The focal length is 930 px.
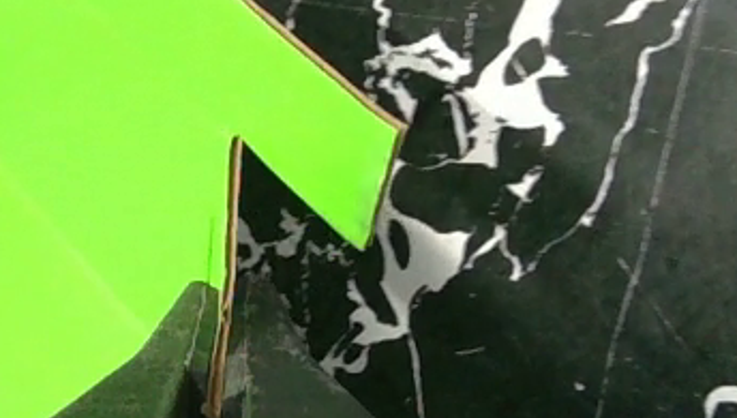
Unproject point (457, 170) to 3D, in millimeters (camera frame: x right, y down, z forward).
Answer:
(16, -7, 181)

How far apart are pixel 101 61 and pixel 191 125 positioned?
0.03 m

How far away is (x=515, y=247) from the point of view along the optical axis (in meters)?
0.17

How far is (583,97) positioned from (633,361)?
46 mm

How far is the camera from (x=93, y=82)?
0.527 feet

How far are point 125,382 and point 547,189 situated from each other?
0.10 m

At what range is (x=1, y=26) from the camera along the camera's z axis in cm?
17.9

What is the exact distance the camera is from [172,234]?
0.17m

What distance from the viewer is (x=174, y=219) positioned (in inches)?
6.46

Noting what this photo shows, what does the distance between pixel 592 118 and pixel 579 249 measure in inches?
0.90

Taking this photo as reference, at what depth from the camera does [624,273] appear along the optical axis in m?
0.16

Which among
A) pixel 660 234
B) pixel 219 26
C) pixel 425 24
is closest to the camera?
pixel 219 26

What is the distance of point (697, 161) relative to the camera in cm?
15.5

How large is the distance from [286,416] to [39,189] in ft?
0.46

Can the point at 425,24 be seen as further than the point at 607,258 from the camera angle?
Yes

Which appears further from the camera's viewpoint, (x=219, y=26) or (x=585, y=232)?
(x=585, y=232)

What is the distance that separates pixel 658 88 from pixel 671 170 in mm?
14

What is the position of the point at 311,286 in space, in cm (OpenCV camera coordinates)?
(-1.3, 1.6, 20.0)

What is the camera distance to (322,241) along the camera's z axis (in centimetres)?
19.9

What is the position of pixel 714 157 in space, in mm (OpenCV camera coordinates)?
(55, -8, 154)

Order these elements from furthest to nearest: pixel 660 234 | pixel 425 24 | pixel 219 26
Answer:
pixel 425 24
pixel 660 234
pixel 219 26

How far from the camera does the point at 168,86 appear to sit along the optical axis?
141 millimetres
